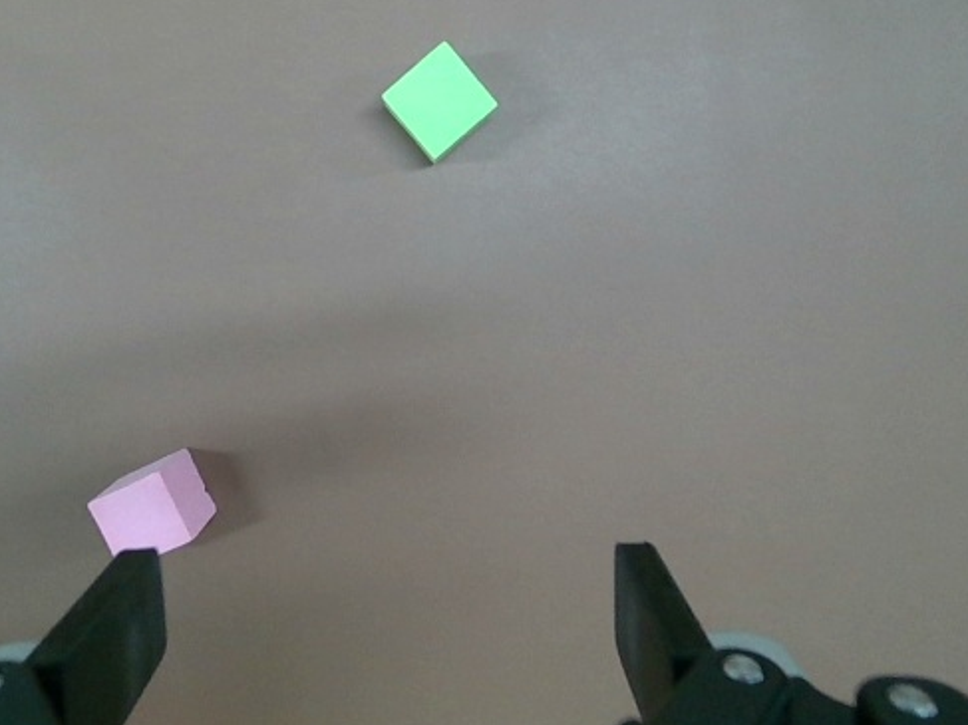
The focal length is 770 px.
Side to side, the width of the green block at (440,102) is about 6.2 cm.
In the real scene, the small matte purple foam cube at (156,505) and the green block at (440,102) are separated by 36.1 cm, point to point.
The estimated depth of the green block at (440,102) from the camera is 55.2 cm.
